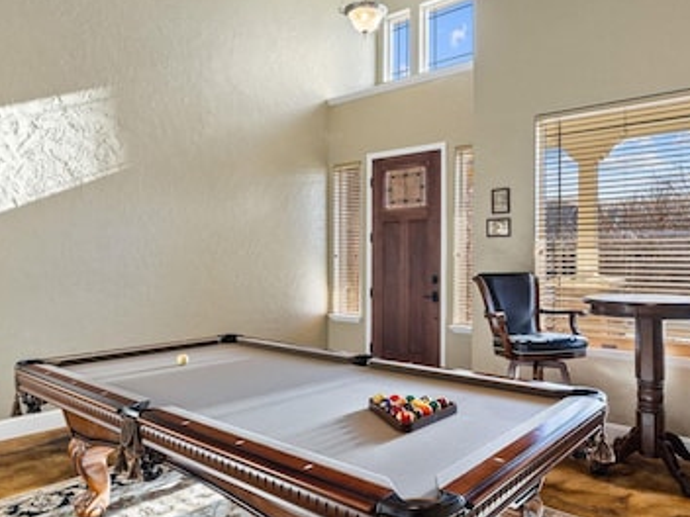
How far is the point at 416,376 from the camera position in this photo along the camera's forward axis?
7.66 ft

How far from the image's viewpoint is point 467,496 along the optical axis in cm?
116

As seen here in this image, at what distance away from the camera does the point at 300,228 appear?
5.97 meters

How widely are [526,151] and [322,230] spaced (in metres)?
2.68

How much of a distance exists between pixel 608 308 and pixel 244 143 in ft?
12.2

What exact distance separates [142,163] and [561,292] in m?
3.52

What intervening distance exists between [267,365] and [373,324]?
10.8 ft

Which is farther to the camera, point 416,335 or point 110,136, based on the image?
point 416,335

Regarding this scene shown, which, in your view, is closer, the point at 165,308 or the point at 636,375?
the point at 636,375

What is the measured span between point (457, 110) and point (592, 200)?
189 centimetres

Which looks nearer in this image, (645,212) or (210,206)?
(645,212)

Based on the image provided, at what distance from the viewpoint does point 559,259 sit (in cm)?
395

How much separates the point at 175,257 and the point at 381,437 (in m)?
3.75

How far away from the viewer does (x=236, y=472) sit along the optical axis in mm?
1426

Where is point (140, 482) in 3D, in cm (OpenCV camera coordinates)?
(-110, 121, 300)

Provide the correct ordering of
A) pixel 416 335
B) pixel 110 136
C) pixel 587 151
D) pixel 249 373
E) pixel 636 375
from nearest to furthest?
pixel 249 373 → pixel 636 375 → pixel 587 151 → pixel 110 136 → pixel 416 335

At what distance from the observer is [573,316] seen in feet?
11.9

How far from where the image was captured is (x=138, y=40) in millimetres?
4762

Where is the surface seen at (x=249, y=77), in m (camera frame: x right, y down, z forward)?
(-0.91, -1.75, 5.53)

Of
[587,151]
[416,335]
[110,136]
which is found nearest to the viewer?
[587,151]

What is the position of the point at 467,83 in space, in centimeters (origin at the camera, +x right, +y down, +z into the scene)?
(115, -162, 518)

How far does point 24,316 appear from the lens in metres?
4.13

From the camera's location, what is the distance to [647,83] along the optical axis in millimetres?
3511
